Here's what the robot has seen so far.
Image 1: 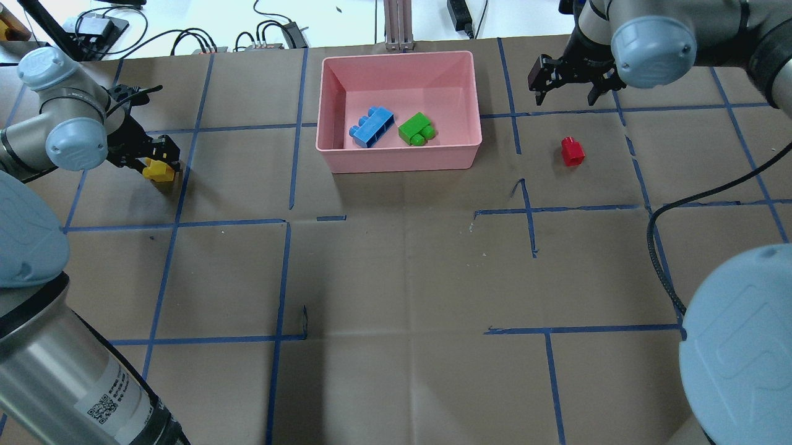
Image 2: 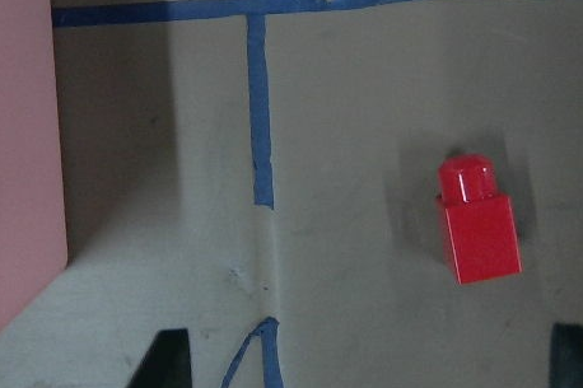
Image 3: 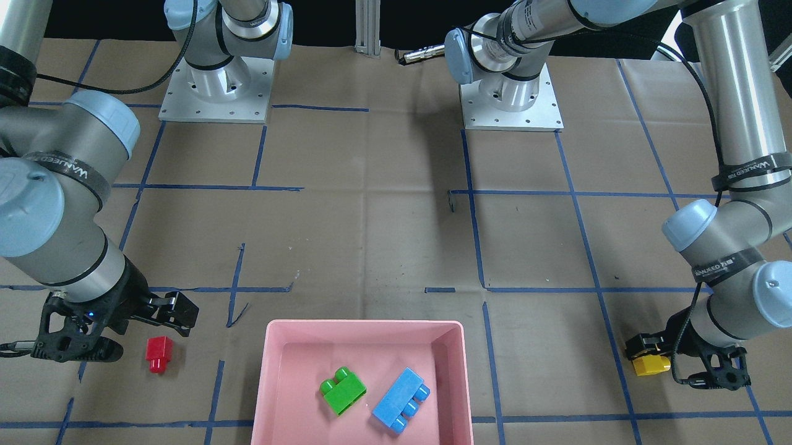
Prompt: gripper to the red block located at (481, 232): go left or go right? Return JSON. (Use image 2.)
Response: {"estimate": "right"}

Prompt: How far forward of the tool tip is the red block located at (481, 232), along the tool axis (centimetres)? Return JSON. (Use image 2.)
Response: {"estimate_cm": 11.9}

